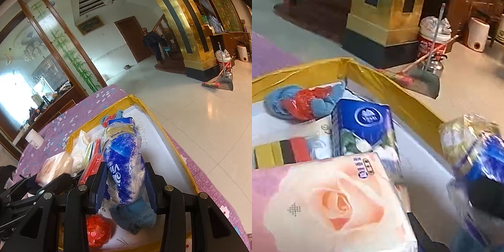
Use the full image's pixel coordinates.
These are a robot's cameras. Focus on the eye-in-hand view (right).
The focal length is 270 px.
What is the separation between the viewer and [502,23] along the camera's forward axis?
3765 millimetres

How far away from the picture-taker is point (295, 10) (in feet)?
9.224

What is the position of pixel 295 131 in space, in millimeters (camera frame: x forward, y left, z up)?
(246, 78, -5)

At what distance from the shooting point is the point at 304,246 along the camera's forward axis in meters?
0.081

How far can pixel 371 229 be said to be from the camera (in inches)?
3.56

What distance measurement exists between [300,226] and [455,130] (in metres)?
0.117

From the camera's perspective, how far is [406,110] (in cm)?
29.4

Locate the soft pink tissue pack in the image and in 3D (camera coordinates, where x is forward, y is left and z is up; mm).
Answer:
[307, 226], at (87, 23, -35)

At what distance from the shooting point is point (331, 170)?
0.350ft

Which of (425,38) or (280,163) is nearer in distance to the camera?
(280,163)

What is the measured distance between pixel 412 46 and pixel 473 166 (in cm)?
231.0

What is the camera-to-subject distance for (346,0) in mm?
2722

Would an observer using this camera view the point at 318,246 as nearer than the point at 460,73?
Yes

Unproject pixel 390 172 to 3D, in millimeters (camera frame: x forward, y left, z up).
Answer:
(220, -11, -38)

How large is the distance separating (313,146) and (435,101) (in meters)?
1.842

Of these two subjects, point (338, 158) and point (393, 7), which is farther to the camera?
point (393, 7)

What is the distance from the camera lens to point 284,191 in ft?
0.313

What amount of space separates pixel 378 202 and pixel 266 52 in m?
0.402
